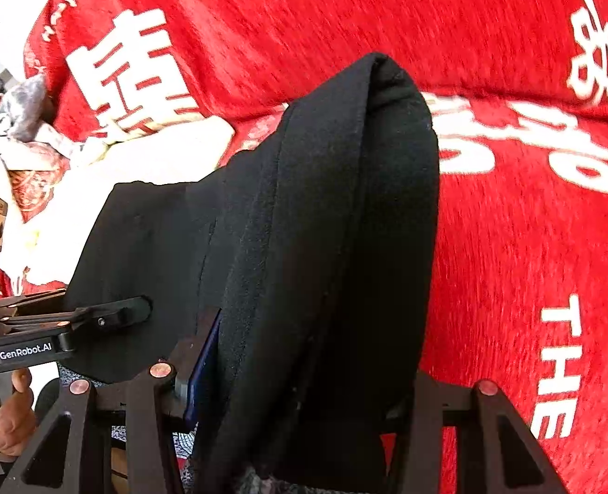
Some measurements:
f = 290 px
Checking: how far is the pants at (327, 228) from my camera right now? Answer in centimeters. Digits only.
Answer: 7.0
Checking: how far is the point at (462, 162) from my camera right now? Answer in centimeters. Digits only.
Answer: 24.9
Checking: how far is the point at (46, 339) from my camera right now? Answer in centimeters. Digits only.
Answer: 9.6
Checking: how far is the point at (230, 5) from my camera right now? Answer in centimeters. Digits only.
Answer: 30.0
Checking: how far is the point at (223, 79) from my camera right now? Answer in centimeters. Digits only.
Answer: 41.0
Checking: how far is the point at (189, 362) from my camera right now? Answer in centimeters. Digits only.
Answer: 7.9
